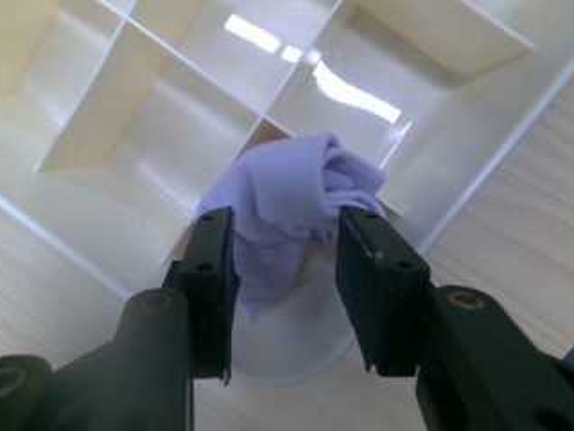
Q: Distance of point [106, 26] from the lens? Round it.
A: I'd estimate 0.17 m.
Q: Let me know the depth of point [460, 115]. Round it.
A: Around 0.16 m.
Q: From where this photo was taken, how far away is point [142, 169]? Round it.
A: Around 0.18 m.
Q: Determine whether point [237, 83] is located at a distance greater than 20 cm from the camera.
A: no
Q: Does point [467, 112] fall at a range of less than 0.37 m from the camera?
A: yes
